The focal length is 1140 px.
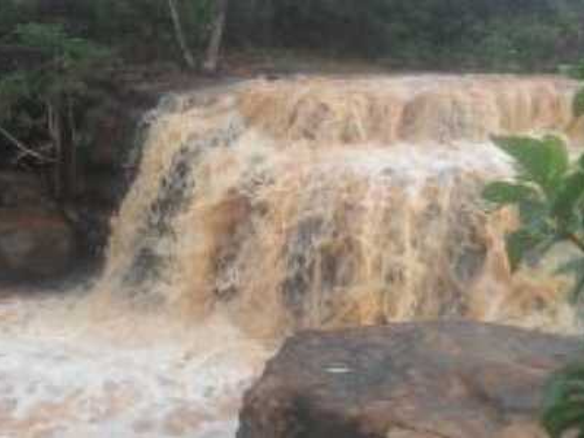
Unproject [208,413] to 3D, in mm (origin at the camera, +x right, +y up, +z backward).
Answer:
(-423, -981, -5739)

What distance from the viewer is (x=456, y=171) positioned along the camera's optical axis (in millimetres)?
7336

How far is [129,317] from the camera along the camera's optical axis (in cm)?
769

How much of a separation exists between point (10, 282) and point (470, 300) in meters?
3.56

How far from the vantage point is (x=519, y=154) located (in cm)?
131

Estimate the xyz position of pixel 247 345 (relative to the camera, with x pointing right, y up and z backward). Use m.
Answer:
(-0.27, -0.77, -6.91)

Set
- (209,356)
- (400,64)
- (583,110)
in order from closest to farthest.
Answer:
1. (583,110)
2. (209,356)
3. (400,64)

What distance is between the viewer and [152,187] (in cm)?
843

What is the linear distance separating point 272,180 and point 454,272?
55.4 inches

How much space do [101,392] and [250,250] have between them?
178cm

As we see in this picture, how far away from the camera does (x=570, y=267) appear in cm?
150

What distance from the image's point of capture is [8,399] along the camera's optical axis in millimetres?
5967

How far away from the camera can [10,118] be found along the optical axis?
9.02 meters

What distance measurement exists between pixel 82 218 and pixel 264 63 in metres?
3.29

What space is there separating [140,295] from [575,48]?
6148mm

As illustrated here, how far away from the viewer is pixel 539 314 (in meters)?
6.79

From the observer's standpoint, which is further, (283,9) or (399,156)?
(283,9)

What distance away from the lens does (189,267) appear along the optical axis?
779 centimetres

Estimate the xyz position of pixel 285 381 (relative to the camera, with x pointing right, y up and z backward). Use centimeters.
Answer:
(-2, -55, -383)

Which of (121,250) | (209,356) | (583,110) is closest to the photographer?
(583,110)

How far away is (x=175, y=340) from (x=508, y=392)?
3.71 meters

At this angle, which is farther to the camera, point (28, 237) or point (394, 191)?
point (28, 237)

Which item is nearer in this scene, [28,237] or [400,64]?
[28,237]
